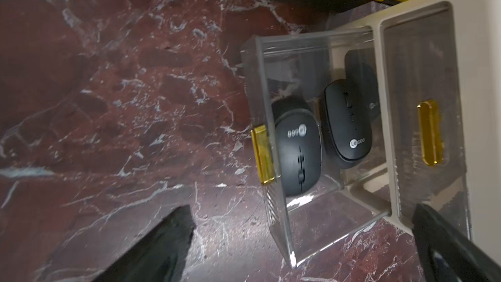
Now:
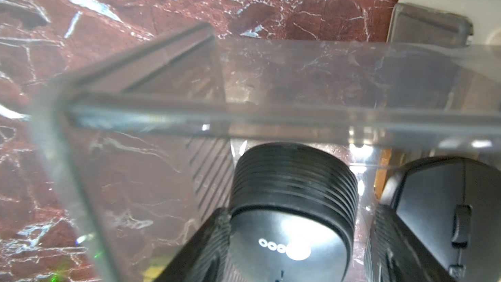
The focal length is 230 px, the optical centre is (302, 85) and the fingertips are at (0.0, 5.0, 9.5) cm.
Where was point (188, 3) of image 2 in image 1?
[107, 141]
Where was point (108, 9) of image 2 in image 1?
[43, 169]
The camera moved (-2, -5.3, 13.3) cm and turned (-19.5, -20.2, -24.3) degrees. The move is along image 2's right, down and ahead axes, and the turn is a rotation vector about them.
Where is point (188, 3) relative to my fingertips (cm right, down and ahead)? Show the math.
Match in image 1: (107, 141)
Lens distortion: small
Without the rotation = (107, 141) rotated by (19.5, 20.2, 24.3) degrees = (224, 4)
Parallax in x = 224 - 188 = 36 px
Pixels from centre = 224 - 302 = -78 px
Depth = (focal length · move right - pixels from centre · move ahead) / parallax = (230 · (-2) - (-78) · 13.3) / 36 = (-460 - (-1037.4)) / 36 = 577.4 / 36 = 16.0 cm
Right of the camera ≈ -8.0 cm
Down from the camera ≈ -5.4 cm
Offset = (right, down, depth) - fingertips = (-8.0, -5.4, 16.0) - (0.0, 5.0, 9.5) = (-8.0, -10.4, 6.5) cm
Between the fingers? no
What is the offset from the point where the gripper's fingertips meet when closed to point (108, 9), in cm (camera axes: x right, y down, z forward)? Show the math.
Match in image 1: (43, 169)
Lens distortion: small
Without the rotation = (43, 169) rotated by (19.5, 20.2, 24.3) degrees = (182, 8)
Parallax in x = 182 - 108 = 74 px
Pixels from centre = 182 - 302 = -120 px
Depth = (focal length · move right - pixels from centre · move ahead) / parallax = (230 · (-2) - (-120) · 13.3) / 74 = (-460 - (-1596)) / 74 = 1136 / 74 = 15.4 cm
Right of the camera ≈ -13.0 cm
Down from the camera ≈ -4.8 cm
Offset = (right, down, depth) - fingertips = (-13.0, -4.8, 15.4) - (0.0, 5.0, 9.5) = (-13.0, -9.8, 5.9) cm
Between the fingers? no
